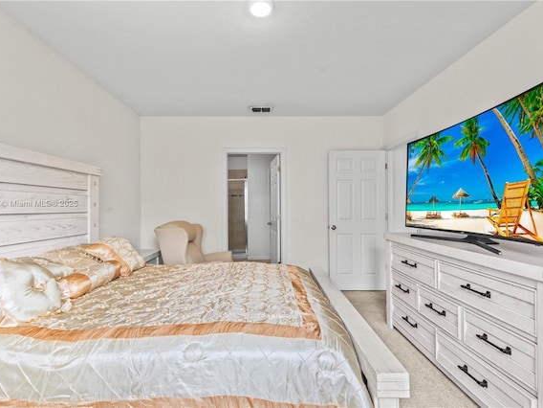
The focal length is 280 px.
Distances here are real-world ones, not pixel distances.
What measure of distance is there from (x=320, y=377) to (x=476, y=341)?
1152mm

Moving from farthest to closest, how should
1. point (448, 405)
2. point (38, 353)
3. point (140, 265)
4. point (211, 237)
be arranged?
point (211, 237) > point (140, 265) > point (448, 405) > point (38, 353)

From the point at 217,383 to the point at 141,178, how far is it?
3.34 meters

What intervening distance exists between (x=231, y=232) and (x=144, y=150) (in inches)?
109

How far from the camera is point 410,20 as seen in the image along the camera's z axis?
6.42ft

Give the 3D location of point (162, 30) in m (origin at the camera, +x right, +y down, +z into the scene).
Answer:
(-0.79, -1.25, 1.97)

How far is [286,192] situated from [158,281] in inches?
91.5

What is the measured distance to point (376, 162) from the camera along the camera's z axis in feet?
12.9

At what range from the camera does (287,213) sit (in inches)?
156

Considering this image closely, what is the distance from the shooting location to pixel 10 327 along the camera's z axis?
1.22 metres

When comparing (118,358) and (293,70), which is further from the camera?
(293,70)

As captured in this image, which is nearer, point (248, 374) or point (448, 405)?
point (248, 374)

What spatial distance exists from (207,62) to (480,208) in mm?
2408

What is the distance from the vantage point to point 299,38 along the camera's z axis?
2139 mm

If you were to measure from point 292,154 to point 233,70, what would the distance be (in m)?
1.62

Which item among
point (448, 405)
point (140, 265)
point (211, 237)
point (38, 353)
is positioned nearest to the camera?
point (38, 353)

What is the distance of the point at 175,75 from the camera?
2.65m

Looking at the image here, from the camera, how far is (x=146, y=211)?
152 inches

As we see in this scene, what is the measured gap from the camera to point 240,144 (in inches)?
154

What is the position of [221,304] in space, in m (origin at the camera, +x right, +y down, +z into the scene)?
(-0.28, 0.56, 1.54)

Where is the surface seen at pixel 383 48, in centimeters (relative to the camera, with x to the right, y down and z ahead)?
(91, -126, 229)

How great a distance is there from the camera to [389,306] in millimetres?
2743

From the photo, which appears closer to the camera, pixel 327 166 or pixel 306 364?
pixel 306 364
